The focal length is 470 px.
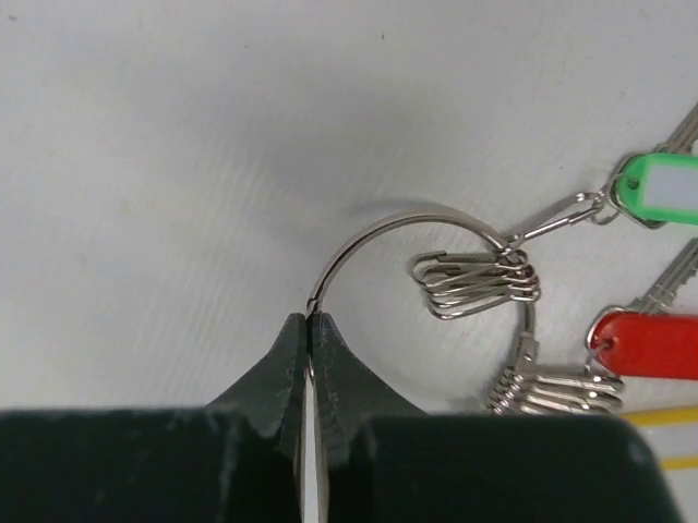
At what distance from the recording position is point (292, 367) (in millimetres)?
95

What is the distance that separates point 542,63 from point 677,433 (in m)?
0.139

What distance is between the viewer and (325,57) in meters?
0.168

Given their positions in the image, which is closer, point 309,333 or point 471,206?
point 309,333

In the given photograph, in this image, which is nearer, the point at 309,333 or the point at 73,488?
the point at 73,488

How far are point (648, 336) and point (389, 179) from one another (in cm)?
10.4

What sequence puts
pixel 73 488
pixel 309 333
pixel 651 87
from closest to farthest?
1. pixel 73 488
2. pixel 309 333
3. pixel 651 87

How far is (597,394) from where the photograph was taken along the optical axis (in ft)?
0.572

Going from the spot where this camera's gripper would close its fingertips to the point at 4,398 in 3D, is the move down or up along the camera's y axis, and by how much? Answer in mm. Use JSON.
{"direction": "down", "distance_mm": 40}

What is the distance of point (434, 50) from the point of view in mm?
166

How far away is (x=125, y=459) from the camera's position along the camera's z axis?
0.097 feet

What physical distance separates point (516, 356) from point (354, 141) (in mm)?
98

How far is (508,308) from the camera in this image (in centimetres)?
17.4

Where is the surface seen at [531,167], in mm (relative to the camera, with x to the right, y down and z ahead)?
(63, -33, 168)

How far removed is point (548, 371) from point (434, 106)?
0.104 meters

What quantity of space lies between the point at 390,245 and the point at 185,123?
8.9cm

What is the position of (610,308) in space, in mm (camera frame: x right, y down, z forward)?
(92, 17, 172)

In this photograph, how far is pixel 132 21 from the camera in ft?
0.559

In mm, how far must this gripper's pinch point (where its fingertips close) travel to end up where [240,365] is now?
50

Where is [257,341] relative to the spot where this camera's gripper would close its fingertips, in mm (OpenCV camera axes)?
(-23, 12, 32)

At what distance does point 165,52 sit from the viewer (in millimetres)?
171

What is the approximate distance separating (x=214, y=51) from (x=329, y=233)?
0.260 feet

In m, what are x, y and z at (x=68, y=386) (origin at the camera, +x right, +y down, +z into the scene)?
(-0.118, 0.052, 0.188)

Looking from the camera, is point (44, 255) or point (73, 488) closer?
point (73, 488)

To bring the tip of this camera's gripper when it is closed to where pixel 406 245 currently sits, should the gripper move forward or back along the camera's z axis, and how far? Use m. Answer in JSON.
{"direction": "forward", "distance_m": 0.025}

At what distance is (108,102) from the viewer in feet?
0.571

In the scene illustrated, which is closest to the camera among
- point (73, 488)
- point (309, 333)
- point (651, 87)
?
point (73, 488)
